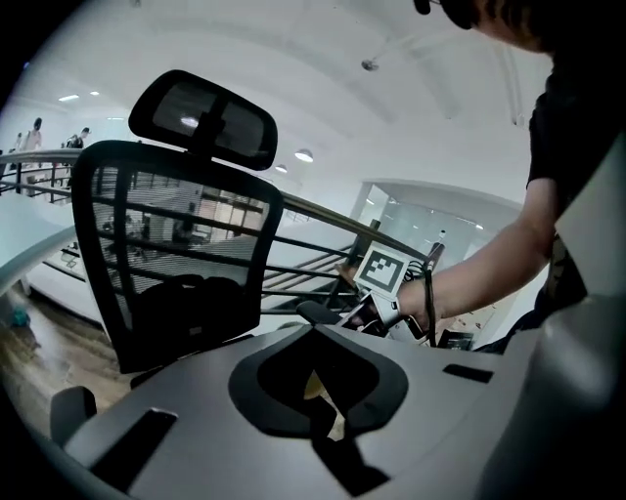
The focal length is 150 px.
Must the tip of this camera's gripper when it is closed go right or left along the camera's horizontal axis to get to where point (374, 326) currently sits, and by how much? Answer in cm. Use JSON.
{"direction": "right", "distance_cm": 8.9}

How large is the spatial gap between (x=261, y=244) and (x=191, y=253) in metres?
0.209

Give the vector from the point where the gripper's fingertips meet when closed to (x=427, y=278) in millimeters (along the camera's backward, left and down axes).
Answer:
(-71, -162, -15)

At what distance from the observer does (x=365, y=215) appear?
4197mm

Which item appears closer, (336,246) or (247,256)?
(247,256)

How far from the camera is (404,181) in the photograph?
2.367 meters

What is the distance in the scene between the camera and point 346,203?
384.7 cm

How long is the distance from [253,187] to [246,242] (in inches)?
6.70

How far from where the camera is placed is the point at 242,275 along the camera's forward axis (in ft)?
1.428

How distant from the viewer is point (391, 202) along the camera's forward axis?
4275 mm

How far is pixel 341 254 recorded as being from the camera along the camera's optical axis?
1.027 metres

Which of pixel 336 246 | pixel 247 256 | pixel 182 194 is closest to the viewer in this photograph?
pixel 182 194

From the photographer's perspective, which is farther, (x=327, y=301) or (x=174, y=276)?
(x=327, y=301)

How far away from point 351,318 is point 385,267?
9.5 cm

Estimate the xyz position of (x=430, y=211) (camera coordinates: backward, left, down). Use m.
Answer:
(-3.284, -3.241, -1.130)

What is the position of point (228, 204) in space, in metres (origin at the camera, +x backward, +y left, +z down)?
(-0.365, 0.228, -0.134)

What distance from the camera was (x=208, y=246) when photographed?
347 millimetres

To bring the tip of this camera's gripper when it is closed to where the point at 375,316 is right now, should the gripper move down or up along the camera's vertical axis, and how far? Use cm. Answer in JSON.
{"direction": "down", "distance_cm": 4.4}

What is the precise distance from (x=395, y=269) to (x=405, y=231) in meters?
4.582

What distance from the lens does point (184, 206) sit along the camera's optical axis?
280 mm

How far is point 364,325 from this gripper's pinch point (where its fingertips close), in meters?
0.134

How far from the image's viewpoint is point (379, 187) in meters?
3.963

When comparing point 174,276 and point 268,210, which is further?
point 268,210

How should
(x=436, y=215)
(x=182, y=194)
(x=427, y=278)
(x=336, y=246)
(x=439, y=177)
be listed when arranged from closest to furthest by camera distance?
(x=427, y=278), (x=182, y=194), (x=336, y=246), (x=439, y=177), (x=436, y=215)

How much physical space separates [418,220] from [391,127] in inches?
99.28

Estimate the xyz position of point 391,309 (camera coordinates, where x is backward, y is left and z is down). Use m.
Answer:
(-0.185, -0.113, 0.079)

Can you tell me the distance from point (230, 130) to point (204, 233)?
280 millimetres
